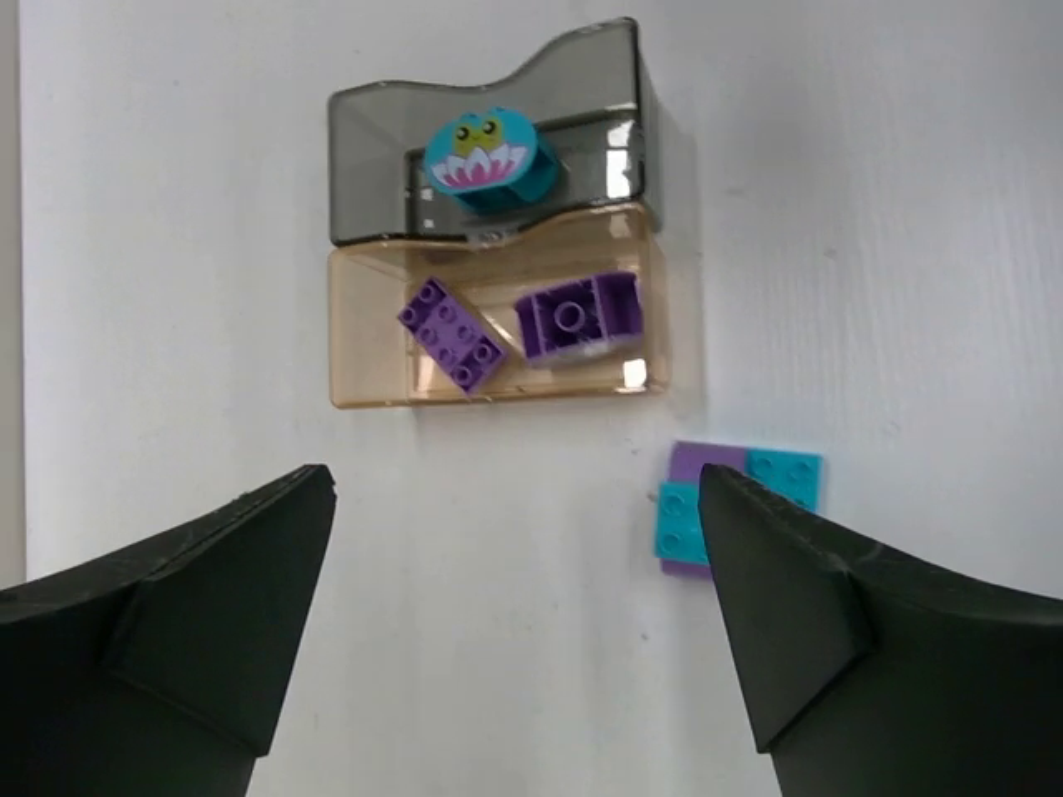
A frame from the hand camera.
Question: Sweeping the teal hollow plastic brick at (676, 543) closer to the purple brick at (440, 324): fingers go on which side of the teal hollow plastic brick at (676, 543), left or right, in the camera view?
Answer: Right

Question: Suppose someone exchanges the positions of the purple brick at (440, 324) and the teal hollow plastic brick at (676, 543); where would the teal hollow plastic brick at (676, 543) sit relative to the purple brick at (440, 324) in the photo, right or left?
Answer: Left

